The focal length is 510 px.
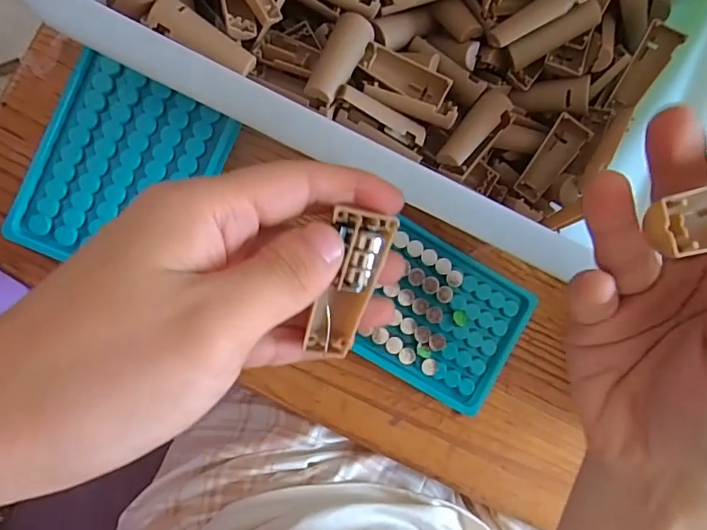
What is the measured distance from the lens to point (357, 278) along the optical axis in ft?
0.518

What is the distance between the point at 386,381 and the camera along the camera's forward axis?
14.01 inches

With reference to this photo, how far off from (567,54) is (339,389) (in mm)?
252

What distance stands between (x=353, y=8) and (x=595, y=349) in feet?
0.654

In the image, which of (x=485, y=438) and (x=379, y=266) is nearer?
(x=379, y=266)

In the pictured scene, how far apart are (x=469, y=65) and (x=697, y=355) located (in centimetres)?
18.6

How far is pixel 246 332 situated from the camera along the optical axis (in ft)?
0.402

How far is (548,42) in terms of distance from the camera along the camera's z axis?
273mm

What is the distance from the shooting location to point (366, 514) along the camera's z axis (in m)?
0.334

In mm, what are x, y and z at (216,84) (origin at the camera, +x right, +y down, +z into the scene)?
(-59, -78, 219)

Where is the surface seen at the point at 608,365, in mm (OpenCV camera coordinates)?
(93, 37, 185)

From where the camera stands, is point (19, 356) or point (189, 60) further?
point (189, 60)

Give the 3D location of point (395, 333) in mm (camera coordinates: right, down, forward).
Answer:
(28, 46, 341)

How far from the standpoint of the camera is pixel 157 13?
0.764 ft

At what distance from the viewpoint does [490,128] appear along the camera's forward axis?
0.273 metres

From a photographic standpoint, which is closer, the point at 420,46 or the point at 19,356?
the point at 19,356

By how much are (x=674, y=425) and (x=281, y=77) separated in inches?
9.29

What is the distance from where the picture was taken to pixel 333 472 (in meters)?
0.353

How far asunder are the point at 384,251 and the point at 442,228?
0.283 feet

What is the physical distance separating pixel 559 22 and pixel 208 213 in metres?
0.232

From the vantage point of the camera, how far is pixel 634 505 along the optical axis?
19.2cm

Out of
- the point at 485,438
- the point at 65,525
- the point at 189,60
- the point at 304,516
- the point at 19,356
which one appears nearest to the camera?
the point at 19,356

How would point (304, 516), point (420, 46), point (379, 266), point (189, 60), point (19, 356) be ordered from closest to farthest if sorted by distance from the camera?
point (19, 356), point (379, 266), point (189, 60), point (420, 46), point (304, 516)
